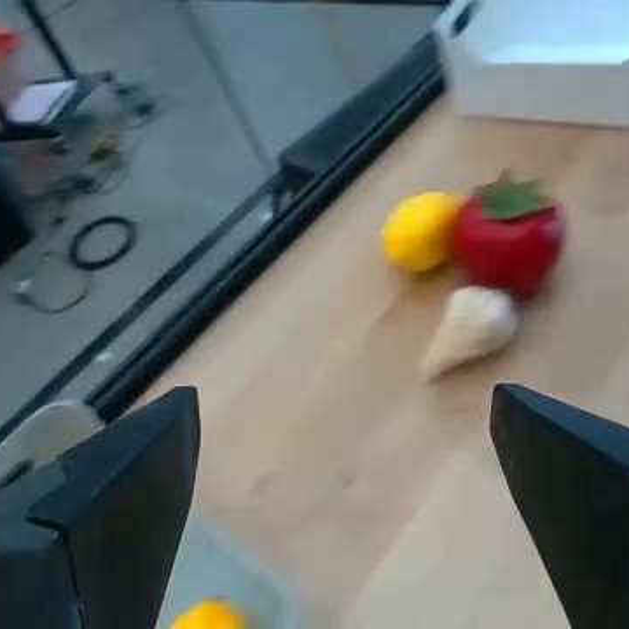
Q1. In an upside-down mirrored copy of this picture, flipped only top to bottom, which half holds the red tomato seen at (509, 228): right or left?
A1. right

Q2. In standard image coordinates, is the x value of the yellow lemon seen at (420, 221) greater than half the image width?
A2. yes

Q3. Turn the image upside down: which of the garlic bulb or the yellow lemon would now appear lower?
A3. the yellow lemon

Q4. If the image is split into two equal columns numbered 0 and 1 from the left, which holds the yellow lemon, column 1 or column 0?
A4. column 1

